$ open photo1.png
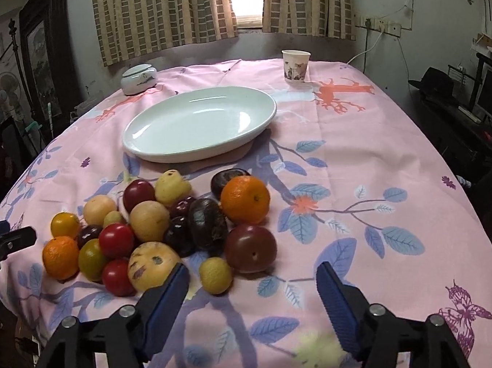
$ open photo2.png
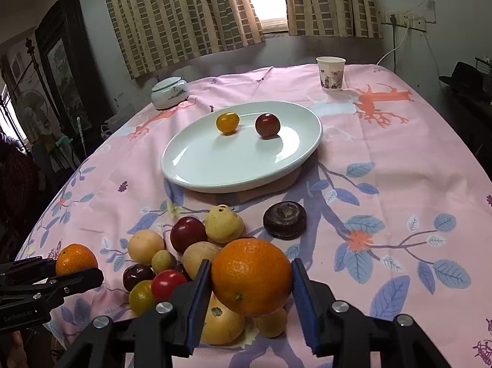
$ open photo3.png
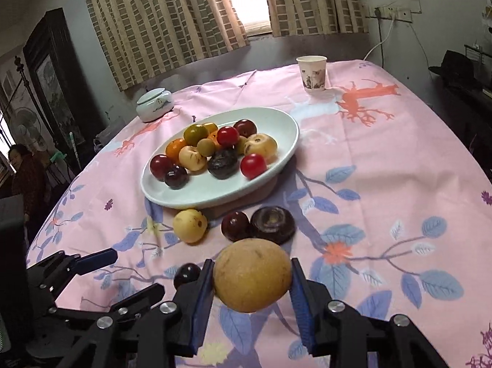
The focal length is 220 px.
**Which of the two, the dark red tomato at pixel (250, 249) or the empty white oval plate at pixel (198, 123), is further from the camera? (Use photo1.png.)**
Looks like the empty white oval plate.

